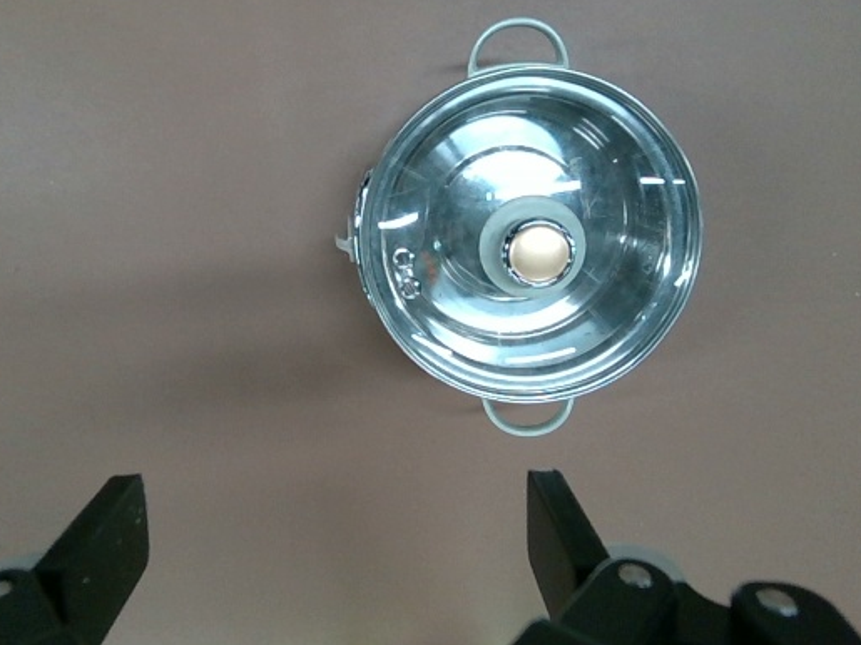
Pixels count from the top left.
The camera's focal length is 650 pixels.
- To line the hand up with the pot at (x=522, y=241), how far left or right, and how far up or down?
- Aligning the claw with the pot at (x=522, y=241) in the end effector's frame takes 4.0 in right and 1.4 in up.
- The pot at (x=522, y=241): still ahead of the fingertips after they advance 5.2 in in the direction they face?
- Yes
